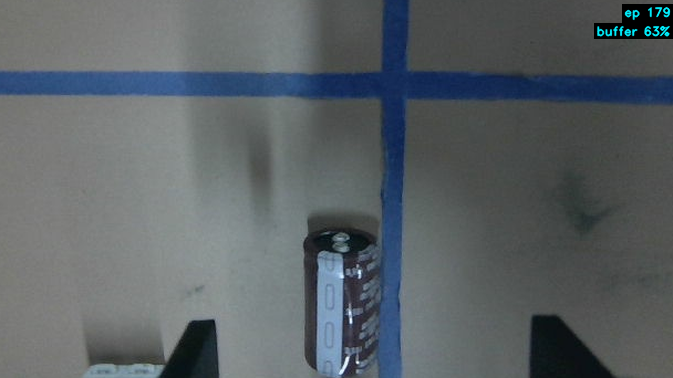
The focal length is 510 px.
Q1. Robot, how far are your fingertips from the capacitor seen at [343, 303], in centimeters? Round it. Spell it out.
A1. Four centimetres

